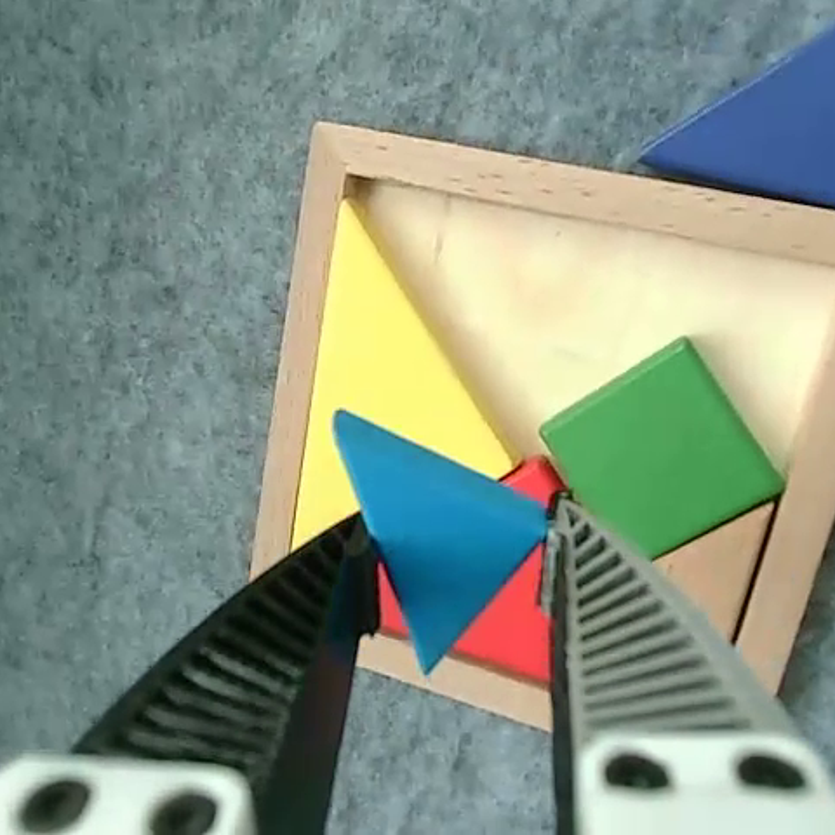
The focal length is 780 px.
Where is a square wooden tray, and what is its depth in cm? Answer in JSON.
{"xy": [795, 322], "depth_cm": 15.4}
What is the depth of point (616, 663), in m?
0.089
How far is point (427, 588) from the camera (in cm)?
11.9
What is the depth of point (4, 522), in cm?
22.8
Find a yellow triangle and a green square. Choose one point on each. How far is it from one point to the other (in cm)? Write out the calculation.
Yellow triangle: pixel (385, 373), depth ≈ 17.4 cm
Green square: pixel (656, 451), depth ≈ 15.9 cm
Difference in the image plane ≈ 5.8 cm
Depth difference = 17.4 - 15.9 = 1.5 cm
Total distance = sqrt(difference in the image plane^2 + depth difference^2) = sqrt(5.8^2 + 1.5^2) = 6.0 cm
